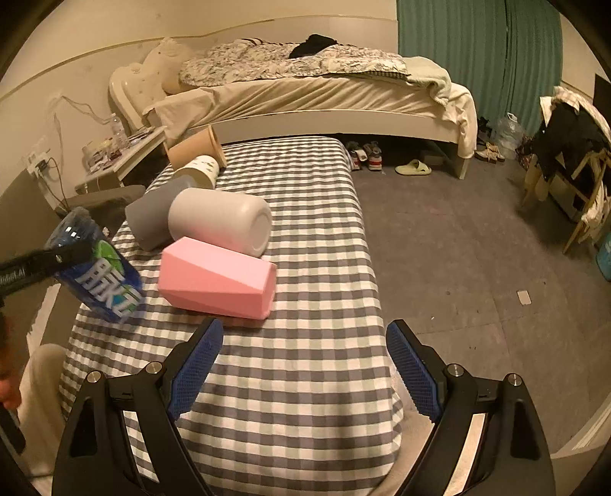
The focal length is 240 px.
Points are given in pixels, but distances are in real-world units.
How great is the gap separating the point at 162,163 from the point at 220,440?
56.38 inches

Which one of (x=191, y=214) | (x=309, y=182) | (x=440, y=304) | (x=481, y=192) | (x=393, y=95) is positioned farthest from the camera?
(x=481, y=192)

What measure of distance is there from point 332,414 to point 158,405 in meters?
0.139

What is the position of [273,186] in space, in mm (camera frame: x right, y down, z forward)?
(-49, -105, 343)

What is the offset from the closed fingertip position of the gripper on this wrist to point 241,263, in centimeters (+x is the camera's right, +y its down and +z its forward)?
(-5.2, -3.0, 5.5)

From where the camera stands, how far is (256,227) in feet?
0.735

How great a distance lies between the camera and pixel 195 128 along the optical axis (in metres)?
1.093

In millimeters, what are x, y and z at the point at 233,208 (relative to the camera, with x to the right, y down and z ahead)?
(-68, -45, 212)

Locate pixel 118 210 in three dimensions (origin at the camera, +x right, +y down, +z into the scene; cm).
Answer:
(-62.0, -15.3, 58.6)

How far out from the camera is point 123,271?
168 millimetres

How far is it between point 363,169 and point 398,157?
301 millimetres

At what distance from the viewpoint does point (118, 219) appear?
2.007ft

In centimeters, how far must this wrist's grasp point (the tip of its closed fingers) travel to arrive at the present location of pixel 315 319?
7.7

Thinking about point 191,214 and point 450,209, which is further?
point 450,209

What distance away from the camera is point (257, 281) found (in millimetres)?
176

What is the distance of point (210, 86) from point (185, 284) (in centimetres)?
140.3

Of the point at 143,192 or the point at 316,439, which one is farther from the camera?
the point at 143,192

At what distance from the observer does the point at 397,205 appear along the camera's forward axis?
1.093 metres

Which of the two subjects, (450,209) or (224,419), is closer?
(224,419)

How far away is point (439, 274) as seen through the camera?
81.6cm

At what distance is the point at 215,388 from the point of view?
0.165 metres

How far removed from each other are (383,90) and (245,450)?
1.350m

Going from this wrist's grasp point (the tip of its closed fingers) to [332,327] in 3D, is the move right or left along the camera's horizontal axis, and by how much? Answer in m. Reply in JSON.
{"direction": "right", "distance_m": 0.022}

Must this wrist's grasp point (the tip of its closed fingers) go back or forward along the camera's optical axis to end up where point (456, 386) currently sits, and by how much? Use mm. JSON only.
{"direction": "back", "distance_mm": 70}

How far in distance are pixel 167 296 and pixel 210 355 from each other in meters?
0.117

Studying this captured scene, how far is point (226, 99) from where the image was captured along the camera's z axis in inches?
39.36

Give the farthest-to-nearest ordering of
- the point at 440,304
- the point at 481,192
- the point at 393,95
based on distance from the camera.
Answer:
the point at 481,192
the point at 393,95
the point at 440,304
